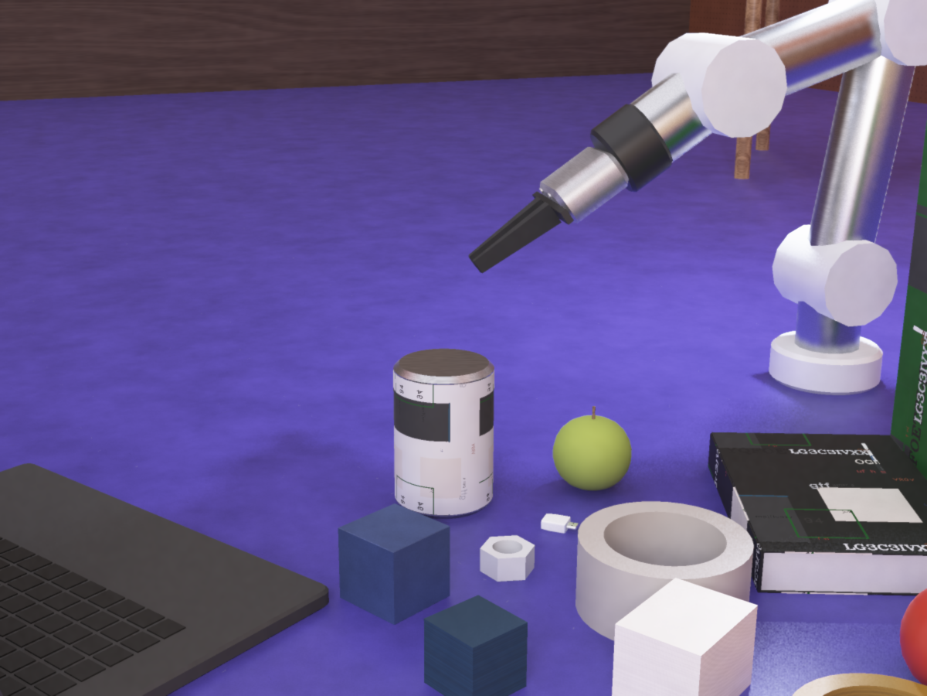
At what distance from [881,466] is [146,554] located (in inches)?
21.13

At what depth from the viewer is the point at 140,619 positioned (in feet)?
2.438

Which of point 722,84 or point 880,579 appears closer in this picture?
point 880,579

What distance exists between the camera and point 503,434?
1069 mm

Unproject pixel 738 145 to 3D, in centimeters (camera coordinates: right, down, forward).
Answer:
(50.8, -37.5, 229.3)

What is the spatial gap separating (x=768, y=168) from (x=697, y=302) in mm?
1044

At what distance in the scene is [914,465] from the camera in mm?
931

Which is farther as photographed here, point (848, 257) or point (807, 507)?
point (848, 257)

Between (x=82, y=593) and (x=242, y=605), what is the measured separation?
10.3 cm

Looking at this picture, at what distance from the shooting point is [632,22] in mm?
4325

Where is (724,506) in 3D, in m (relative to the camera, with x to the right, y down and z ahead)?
(0.195, 0.118, 0.925)

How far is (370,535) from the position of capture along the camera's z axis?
2.522 feet

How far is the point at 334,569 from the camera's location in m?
0.832

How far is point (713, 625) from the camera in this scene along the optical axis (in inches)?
26.27

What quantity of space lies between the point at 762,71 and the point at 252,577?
0.573 metres

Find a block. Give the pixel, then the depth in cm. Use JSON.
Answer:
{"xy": [685, 644], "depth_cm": 64.8}

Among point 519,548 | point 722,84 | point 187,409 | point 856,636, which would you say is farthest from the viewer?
point 187,409

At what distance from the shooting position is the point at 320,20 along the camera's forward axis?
3.828 metres
